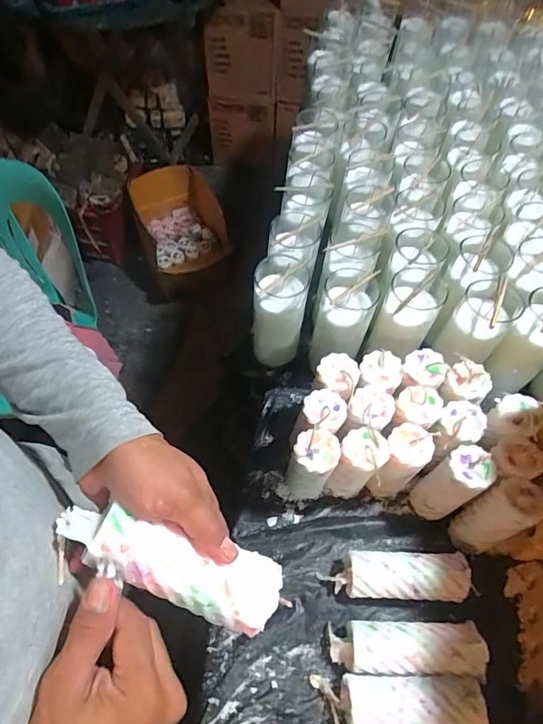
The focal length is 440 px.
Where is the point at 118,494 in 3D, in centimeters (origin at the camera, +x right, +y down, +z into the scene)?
(-10.2, 8.8, 28.2)

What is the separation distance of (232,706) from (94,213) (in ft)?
4.87

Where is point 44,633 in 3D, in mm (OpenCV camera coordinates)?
(-137, 164, 247)

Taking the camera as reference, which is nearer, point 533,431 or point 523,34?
point 533,431

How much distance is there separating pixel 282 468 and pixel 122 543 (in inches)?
14.33

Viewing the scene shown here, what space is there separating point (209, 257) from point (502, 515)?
126.8 centimetres

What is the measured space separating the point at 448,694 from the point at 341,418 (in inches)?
12.26

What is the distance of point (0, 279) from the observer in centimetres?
33.3

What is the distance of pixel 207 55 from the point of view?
1.67 metres

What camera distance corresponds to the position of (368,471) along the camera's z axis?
0.50m

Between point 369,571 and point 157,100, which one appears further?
point 157,100

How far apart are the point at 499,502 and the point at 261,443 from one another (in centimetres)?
30.4

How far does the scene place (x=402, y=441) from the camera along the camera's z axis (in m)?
0.52

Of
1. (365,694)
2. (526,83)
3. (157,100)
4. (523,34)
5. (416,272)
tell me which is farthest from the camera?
(157,100)

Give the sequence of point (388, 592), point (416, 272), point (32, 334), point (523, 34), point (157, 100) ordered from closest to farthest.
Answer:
1. point (32, 334)
2. point (388, 592)
3. point (416, 272)
4. point (523, 34)
5. point (157, 100)

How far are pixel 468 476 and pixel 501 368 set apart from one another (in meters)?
0.21

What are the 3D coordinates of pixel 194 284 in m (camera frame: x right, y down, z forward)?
(-0.265, -0.257, 1.520)

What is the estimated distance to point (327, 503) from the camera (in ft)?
1.97

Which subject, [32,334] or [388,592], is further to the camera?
[388,592]

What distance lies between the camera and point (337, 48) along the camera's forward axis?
0.93 metres

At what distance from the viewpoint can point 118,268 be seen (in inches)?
65.56

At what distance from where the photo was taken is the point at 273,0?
1.53m

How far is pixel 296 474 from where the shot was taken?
1.714 ft
